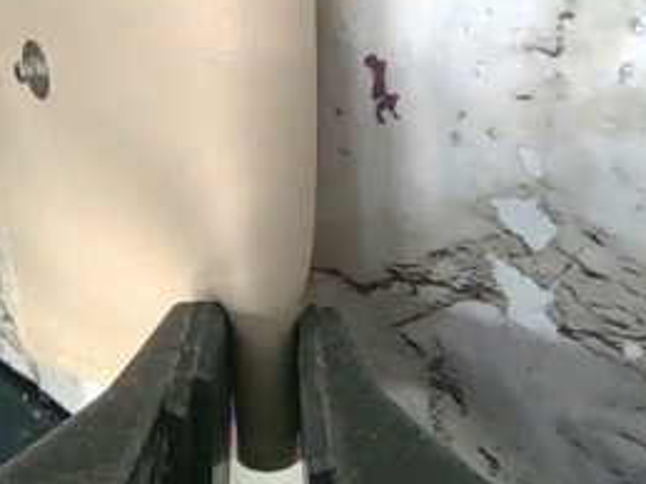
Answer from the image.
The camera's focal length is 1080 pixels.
From the look of it, pixel (285, 430) is 15.6 cm from the camera.
From the look of it, pixel (260, 180) is 14.3 cm from the camera.
From the look of it, pixel (390, 36) is 14.2 cm from the camera.
